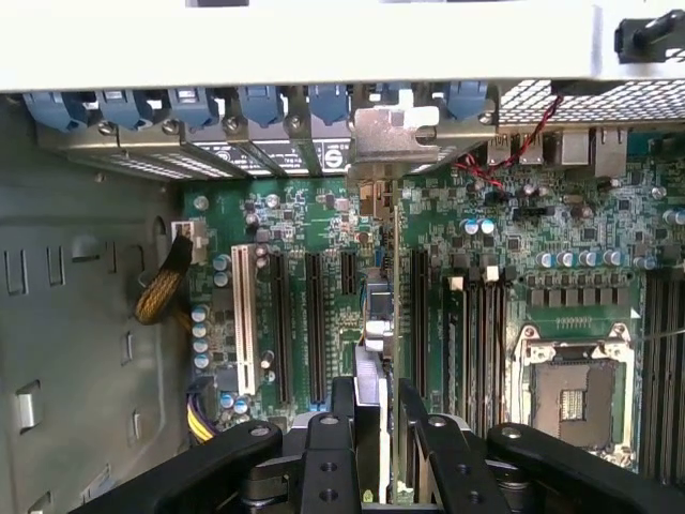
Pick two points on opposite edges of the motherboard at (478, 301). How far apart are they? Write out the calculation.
Real size ≈ 27.5 cm
Edge pixels: (192, 301), (648, 301)
Size in pixels = 648 - 192 = 456 px
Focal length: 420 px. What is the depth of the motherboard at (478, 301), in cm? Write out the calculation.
Distance = focal length × real size / size in pixels = 420 × 27.5 / 456 = 25.3 cm
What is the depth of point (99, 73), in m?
0.091
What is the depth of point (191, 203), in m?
0.246
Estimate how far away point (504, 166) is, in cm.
23.8
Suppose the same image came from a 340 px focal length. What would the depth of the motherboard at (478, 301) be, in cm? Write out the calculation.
Distance = focal length × real size / size in pixels = 340 × 27.5 / 456 = 20.5 cm
